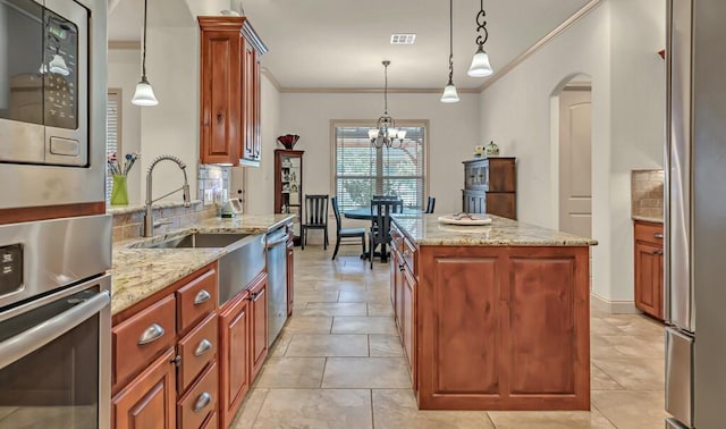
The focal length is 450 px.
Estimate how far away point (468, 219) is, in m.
2.962
